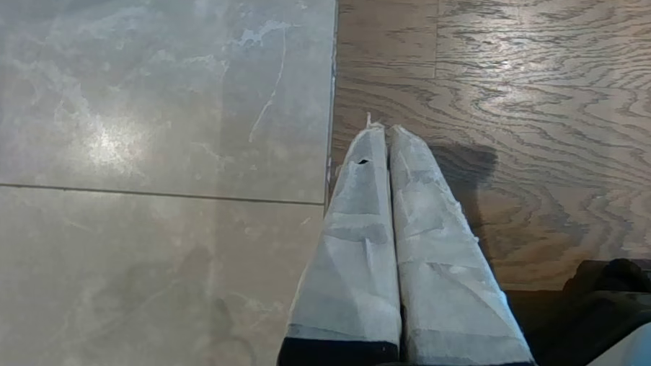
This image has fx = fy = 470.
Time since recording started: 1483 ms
Measure how far the point at column 641, row 263 and the grey tiles at column 104, row 144 are from each other.
Roughly 67.0 centimetres in a straight line.
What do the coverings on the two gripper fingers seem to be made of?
They seem to be wrapped in a pale cloth-like tape.
Can you tell how far the point at column 55, row 245 is from the camera?
That's 63.7 centimetres.
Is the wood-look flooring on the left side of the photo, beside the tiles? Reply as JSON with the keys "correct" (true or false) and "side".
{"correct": false, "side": "right"}
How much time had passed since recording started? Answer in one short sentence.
1483 ms had passed since recording started.
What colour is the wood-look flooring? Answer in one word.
Brown
Could you check if the point at column 534, row 156 is closer to the camera than 100 centimetres? (Y/N)
Y.
